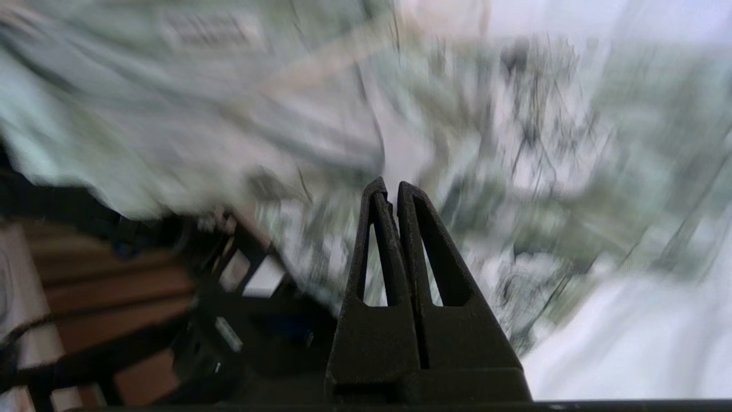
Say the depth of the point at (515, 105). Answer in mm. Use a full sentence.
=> The point at (515, 105) has a depth from the camera of 310 millimetres.
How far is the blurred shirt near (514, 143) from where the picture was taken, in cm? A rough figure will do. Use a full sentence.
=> The z-distance from the camera to the blurred shirt near (514, 143) is 31 centimetres.
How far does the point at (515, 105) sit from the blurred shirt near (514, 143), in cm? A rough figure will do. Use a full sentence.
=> A string stretched from the blurred shirt near (514, 143) to the point at (515, 105) would measure 3 centimetres.
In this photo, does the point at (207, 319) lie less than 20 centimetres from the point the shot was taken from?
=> No.
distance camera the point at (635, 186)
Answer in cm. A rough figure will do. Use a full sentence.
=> From the viewpoint of this photo, the point at (635, 186) is 28 centimetres away.
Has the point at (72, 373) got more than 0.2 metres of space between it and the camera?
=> Yes.
